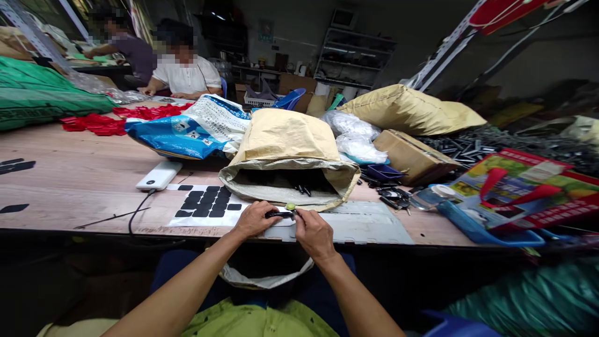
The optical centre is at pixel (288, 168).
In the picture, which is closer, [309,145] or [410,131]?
[309,145]

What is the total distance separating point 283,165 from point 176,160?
1.498 ft

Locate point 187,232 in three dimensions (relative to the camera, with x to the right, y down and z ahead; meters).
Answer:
(-0.254, 0.215, 0.370)

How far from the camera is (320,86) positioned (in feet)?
10.94

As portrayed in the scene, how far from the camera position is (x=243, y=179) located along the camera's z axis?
546 millimetres

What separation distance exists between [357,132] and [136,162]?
1035mm

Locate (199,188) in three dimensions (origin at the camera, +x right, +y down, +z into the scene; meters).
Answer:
(-0.293, 0.090, 0.486)

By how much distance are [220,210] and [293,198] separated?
0.752 ft

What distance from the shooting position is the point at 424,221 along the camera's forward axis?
511mm

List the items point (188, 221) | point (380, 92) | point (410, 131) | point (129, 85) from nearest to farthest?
1. point (188, 221)
2. point (380, 92)
3. point (410, 131)
4. point (129, 85)

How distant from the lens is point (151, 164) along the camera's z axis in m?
0.54

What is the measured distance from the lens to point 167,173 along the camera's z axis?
49.0cm

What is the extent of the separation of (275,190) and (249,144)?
0.23 m

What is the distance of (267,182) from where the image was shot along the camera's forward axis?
0.55m

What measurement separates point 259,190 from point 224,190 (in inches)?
4.43

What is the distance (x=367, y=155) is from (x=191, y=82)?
1566 millimetres

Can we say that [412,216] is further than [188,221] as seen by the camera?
Yes

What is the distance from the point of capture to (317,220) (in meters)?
0.34

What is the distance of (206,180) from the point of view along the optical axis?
0.52 m

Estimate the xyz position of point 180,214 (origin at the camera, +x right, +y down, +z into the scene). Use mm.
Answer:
(-298, 171, 406)

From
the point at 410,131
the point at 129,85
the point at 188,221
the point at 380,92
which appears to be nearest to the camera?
the point at 188,221

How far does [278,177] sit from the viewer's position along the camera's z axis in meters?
0.57

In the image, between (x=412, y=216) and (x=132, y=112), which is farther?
(x=132, y=112)
